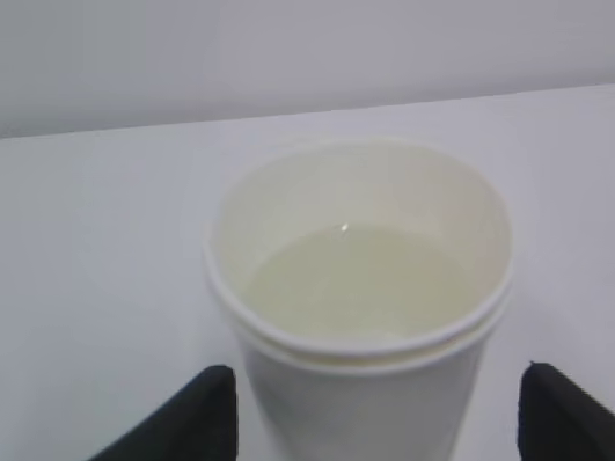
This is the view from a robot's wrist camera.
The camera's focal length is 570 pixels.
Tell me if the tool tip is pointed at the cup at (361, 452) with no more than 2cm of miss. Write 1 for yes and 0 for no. 0
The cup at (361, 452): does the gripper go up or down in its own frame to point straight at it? Shift down.
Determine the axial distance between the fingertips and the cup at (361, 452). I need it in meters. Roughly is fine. 0.03m in the pointing direction.
